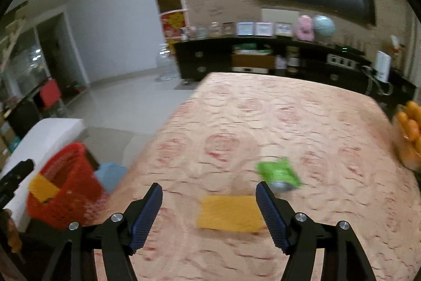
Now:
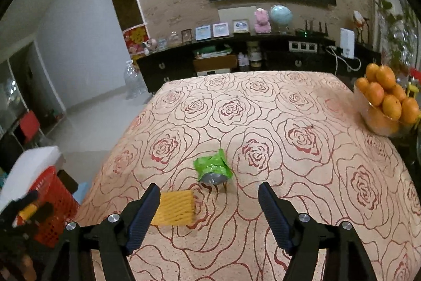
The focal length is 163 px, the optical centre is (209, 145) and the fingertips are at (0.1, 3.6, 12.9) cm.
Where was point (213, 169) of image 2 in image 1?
[282, 177]
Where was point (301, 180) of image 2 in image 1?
[349, 197]
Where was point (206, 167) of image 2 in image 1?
[273, 173]
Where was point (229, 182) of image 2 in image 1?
[293, 191]
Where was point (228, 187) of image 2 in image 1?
[292, 196]
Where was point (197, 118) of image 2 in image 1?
[254, 118]
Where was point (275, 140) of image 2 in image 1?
[330, 155]
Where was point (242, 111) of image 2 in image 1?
[298, 120]
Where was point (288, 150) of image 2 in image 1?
[339, 168]
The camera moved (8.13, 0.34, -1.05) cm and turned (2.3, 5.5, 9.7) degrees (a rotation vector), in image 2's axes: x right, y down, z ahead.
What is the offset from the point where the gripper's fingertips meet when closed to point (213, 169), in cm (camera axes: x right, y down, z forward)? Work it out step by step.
Match in image 1: (282, 177)
Lens distortion: too large to triangulate
Depth by eye ~ 21.9 cm
Right of the camera = (x - centre x) * depth / focal length = (213 - 209) * 21.9 / 163 = 0.5 cm
Down from the camera = (y - centre y) * depth / focal length = (169 - 145) * 21.9 / 163 = 3.2 cm
Offset = (right, down, depth) - fingertips = (0.5, 3.2, 21.9) - (0.1, 3.6, 12.9) = (0.4, -0.4, 9.0) cm
Between the fingers? no
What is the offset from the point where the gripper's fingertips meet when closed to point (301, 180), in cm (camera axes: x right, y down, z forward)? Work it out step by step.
Match in image 1: (349, 197)
Lens distortion: too large to triangulate
Depth by eye ~ 20.0 cm
Right of the camera ~ 13.0 cm
Down from the camera ~ 4.9 cm
Offset = (right, down, depth) - fingertips = (13.0, 4.9, 20.0) - (0.1, 3.6, 12.9) = (12.9, 1.3, 7.1) cm
Between the fingers? no
